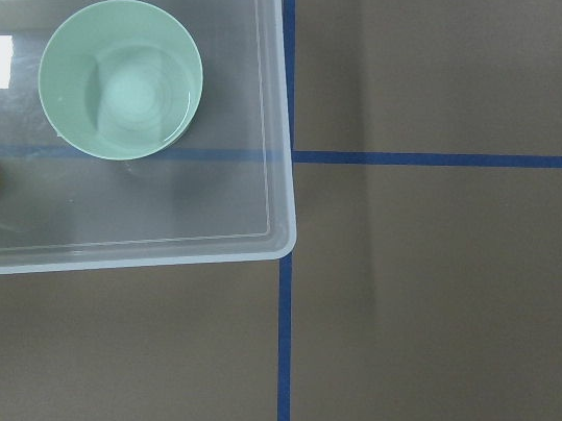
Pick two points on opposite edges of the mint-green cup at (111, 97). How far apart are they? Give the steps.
Real size ≈ 12.0 cm
Edges: (84, 152), (157, 7)
Size in the image = √((157 - 84)² + (152 - 7)²) = 162 px
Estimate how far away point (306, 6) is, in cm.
40.8
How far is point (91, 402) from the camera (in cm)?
37.9
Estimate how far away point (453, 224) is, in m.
0.399
